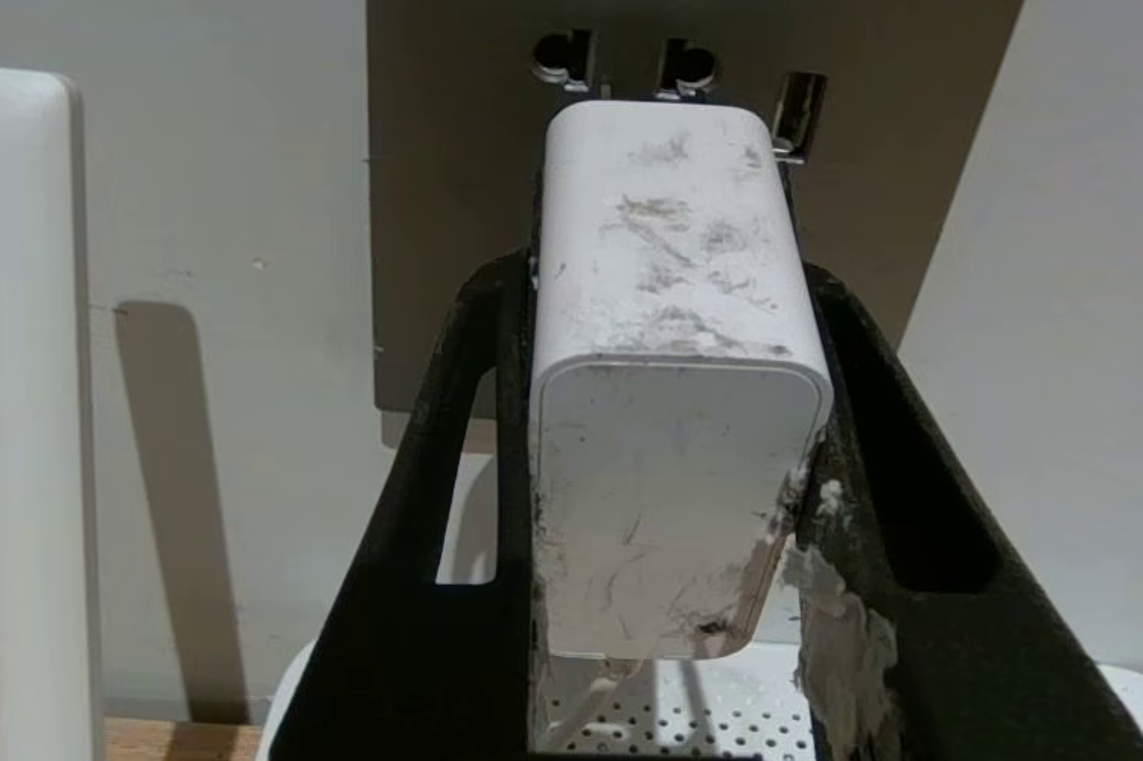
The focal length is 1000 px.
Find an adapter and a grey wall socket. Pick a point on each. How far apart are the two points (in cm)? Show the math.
Adapter: pixel (678, 379), depth ≈ 10.0 cm
Grey wall socket: pixel (460, 120), depth ≈ 14.3 cm
Difference across the image ≈ 4.4 cm
Depth difference = 14.3 - 10.0 = 4.3 cm
Straight-line distance = √(difference across the image² + depth difference²) = √(4.4² + 4.3²) = 6.2 cm
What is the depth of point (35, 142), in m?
0.114
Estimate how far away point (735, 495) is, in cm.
11.0
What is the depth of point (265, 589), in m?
0.205
